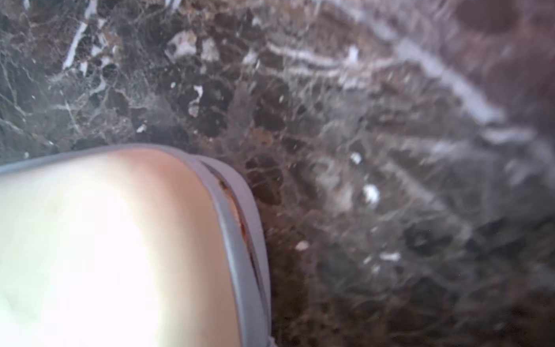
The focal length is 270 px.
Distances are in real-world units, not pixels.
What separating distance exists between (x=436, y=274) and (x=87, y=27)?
0.634 feet

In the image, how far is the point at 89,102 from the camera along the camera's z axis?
0.458 ft

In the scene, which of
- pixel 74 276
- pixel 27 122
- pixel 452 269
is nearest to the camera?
pixel 74 276

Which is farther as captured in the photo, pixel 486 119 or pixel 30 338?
pixel 486 119

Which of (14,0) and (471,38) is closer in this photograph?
(471,38)

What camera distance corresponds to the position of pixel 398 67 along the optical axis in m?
0.093

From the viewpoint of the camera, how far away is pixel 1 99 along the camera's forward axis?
16.6 cm

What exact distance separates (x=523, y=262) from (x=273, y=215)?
2.97 inches

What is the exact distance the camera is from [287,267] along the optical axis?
0.315ft

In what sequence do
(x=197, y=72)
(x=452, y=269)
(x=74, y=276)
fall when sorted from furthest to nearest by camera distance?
(x=197, y=72) → (x=452, y=269) → (x=74, y=276)

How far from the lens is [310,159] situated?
98 millimetres

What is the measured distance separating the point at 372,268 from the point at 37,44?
0.214 metres

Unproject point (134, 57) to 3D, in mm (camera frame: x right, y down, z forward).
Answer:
(-70, -52, 132)

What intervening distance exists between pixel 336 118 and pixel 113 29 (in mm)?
124

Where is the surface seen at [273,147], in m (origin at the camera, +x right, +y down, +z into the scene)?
(-0.002, -0.009, 0.104)

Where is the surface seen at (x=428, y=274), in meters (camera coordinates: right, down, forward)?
(0.047, 0.030, 0.082)

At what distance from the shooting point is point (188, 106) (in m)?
0.119

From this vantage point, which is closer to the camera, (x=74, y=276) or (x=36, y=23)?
(x=74, y=276)

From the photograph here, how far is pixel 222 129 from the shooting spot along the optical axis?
112 mm

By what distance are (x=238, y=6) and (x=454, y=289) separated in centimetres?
12.5

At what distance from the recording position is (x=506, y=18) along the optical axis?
0.085 meters

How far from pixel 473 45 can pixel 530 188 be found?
0.043 meters

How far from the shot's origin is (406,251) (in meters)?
0.085
